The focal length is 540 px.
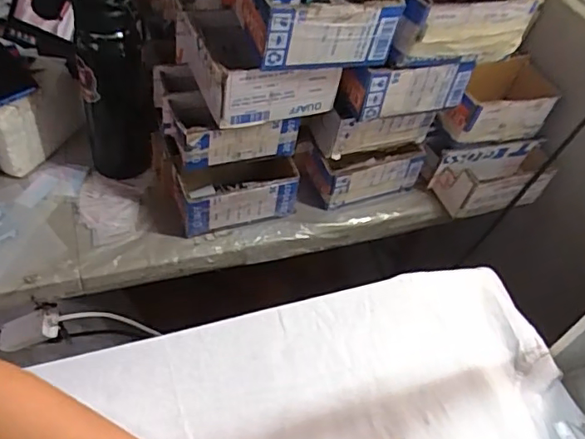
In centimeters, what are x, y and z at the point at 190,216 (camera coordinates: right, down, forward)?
(-13.3, -0.4, 70.3)

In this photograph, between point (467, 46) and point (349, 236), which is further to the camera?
point (349, 236)

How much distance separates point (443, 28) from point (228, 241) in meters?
0.376

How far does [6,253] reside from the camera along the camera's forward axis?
0.680 m

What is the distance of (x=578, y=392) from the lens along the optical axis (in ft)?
2.112

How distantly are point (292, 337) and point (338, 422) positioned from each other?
85 mm

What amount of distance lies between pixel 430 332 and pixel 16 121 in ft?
1.898

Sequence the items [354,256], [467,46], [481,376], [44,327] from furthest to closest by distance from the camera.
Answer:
[354,256], [44,327], [467,46], [481,376]

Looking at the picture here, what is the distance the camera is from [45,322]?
2.379ft

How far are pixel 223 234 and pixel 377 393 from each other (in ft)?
1.134

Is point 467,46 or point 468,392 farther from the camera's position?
point 467,46

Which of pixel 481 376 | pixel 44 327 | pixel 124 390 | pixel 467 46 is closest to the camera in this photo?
pixel 124 390

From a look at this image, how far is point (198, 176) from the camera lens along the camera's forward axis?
2.357 feet

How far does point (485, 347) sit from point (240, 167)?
0.383 metres

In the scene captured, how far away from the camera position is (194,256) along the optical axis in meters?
0.718

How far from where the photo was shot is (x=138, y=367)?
18.43 inches

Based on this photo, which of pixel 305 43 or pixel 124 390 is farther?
pixel 305 43

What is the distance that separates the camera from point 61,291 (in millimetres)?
677

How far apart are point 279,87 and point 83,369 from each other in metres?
0.363

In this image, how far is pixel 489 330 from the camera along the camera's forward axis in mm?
549

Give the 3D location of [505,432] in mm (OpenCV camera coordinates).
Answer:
(184, 184, 474)

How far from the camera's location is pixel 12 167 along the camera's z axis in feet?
2.449

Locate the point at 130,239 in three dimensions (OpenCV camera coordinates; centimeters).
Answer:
(-21.8, 2.7, 72.2)
